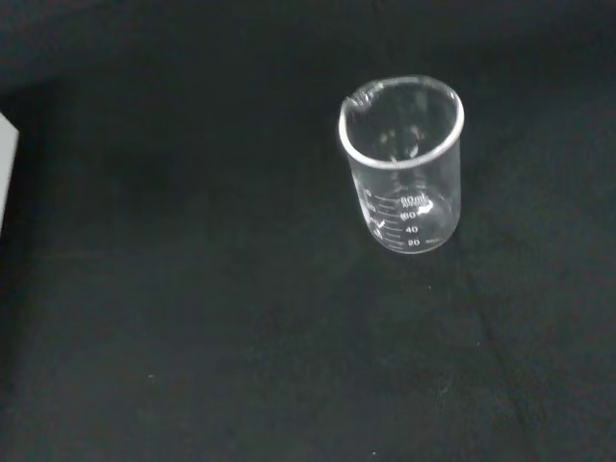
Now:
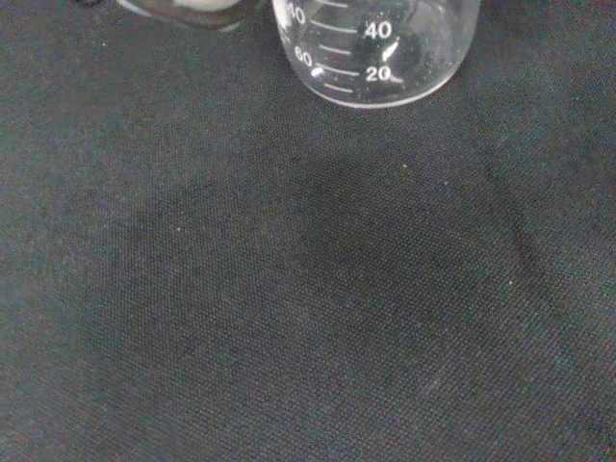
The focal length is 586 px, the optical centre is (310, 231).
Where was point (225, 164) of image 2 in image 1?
[342, 286]
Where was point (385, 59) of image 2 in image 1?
[416, 236]
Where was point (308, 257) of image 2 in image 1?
[385, 333]
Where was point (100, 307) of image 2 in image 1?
[292, 358]
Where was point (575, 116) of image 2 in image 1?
[513, 258]
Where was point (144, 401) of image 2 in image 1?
[318, 400]
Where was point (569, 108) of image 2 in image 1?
[510, 253]
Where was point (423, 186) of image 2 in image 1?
[438, 296]
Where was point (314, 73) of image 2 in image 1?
[382, 240]
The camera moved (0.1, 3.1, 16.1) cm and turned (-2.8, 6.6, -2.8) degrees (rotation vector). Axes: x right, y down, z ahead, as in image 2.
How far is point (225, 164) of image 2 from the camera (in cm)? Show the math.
Match in image 1: (342, 286)
Lens distortion: small
Without the rotation = (342, 286) rotated by (2.8, -6.6, 2.8) degrees = (272, 257)
Shift in y = 257 - 164 = 93 px
Pixels from centre = 257 - 231 = 26 px
Depth = (focal length * move down - pixels from centre * move ahead) / shift = (586 * 3.1 - 26 * 16.1) / 93 = (1816.6 - 418.6) / 93 = 1398 / 93 = 15.0 cm
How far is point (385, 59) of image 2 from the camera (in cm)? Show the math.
Match in image 1: (416, 236)
Lens distortion: small
Without the rotation = (416, 236) rotated by (2.8, -6.6, 2.8) degrees = (348, 211)
Shift in y = 211 - 59 = 152 px
Pixels from centre = 211 - 231 = -20 px
Depth = (focal length * move down - pixels from centre * move ahead) / shift = (586 * 3.1 - (-20) * 16.1) / 152 = (1816.6 - (-322)) / 152 = 2138.6 / 152 = 14.1 cm
